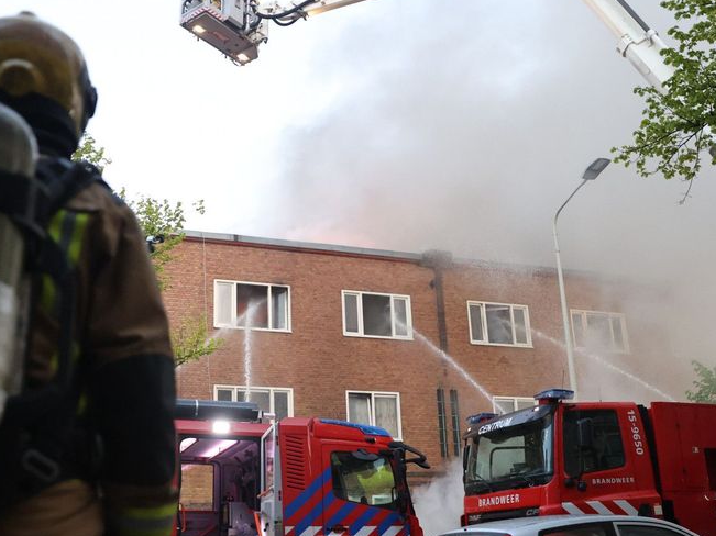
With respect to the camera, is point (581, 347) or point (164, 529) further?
point (581, 347)

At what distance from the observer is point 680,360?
89.4 ft

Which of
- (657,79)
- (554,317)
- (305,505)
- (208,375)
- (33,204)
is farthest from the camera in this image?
(554,317)

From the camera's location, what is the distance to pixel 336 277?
21975 millimetres

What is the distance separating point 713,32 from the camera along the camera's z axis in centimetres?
1070

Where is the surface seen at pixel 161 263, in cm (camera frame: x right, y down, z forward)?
(-424, -11, 1805)

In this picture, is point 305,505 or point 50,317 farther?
point 305,505

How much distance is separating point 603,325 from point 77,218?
25.5 metres

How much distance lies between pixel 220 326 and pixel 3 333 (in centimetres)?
1897

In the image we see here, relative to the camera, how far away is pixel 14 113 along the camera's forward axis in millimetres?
1554

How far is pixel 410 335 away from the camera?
22389 mm

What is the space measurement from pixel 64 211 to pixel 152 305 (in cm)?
25

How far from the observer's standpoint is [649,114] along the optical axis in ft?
38.1

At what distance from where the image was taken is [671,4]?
1108 cm

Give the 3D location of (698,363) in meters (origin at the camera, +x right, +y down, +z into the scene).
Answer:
(10.63, 2.97, 27.52)

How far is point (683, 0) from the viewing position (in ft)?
36.1

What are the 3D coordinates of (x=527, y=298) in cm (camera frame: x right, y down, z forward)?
(477, 85, 2452)

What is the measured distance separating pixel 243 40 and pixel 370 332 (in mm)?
8055

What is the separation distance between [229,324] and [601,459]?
38.5 feet

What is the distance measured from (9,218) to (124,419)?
0.42 m

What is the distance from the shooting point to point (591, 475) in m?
10.1

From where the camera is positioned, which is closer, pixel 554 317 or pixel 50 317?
pixel 50 317

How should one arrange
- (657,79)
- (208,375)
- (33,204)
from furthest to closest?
(208,375), (657,79), (33,204)
